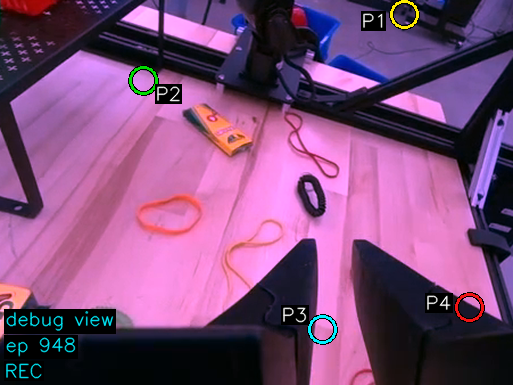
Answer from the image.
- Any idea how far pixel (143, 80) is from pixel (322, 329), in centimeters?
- The estimated distance from pixel (322, 329) to pixel (143, 80) is 43.4 cm.
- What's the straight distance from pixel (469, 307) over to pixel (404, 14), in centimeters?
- A string stretched from pixel (469, 307) to pixel (404, 14) would measure 404.7 cm.
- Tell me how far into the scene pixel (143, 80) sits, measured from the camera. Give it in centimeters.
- Looking through the camera, pixel (143, 80) is about 56.7 cm away.
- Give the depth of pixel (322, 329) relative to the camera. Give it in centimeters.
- Pixel (322, 329) sits 34.8 cm from the camera.
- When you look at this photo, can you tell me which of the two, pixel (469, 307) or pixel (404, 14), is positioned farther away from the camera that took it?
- Depth comparison of pixel (469, 307) and pixel (404, 14): the farther is pixel (404, 14).
